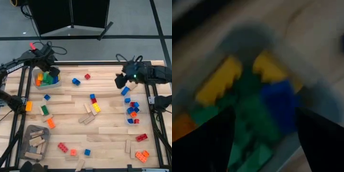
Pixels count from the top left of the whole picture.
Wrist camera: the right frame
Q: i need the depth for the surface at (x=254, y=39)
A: I'd estimate 21.6 cm.
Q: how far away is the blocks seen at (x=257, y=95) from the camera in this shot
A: Somewhere near 18.3 cm.
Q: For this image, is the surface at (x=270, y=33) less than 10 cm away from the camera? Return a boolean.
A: false
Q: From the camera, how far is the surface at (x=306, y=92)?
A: Roughly 22.5 cm.
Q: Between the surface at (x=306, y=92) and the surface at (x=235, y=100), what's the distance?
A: Around 10.4 cm, point to point.
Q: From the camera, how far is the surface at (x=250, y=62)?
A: Roughly 21.5 cm.
